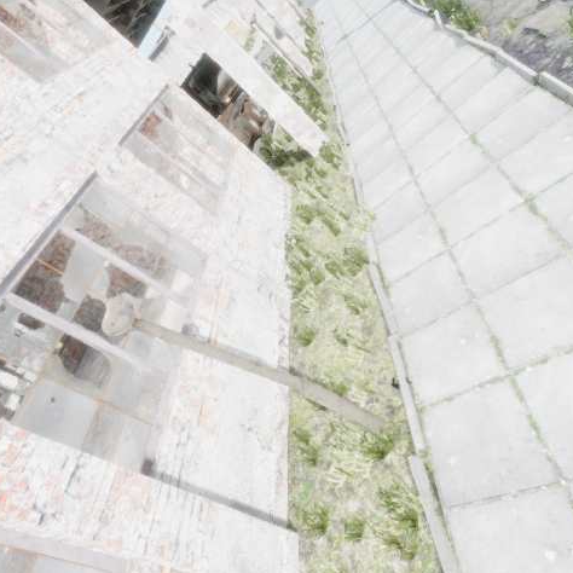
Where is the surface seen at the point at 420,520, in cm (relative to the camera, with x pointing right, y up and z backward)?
(123, -218, -371)

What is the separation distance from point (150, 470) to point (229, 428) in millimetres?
1156

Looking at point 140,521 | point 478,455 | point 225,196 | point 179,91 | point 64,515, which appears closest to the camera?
point 64,515

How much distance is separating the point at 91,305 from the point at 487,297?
13.5m

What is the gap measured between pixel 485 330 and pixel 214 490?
3436 mm

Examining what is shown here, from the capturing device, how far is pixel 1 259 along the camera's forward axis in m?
3.84

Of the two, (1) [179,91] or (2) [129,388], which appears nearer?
(2) [129,388]

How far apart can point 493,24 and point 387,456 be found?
26.8 feet

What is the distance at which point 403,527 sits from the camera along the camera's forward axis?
374 centimetres

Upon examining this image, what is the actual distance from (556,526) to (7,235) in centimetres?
567

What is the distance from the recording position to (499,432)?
365 cm

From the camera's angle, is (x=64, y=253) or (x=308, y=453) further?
(x=64, y=253)

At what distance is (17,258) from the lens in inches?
156

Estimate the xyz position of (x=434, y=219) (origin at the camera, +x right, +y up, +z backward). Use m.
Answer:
(2.15, 0.99, -5.89)

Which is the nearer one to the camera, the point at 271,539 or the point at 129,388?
the point at 271,539

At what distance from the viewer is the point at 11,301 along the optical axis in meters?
3.80

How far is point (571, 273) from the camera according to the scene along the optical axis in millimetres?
3999

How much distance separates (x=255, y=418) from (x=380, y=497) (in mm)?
2035

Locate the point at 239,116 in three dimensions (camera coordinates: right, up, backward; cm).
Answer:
(-199, 703, -1594)

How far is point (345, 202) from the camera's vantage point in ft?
26.9

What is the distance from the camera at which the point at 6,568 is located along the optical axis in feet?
25.3

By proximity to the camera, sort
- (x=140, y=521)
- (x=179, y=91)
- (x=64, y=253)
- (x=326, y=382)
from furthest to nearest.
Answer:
(x=64, y=253) > (x=179, y=91) > (x=326, y=382) > (x=140, y=521)

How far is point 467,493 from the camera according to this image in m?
3.56
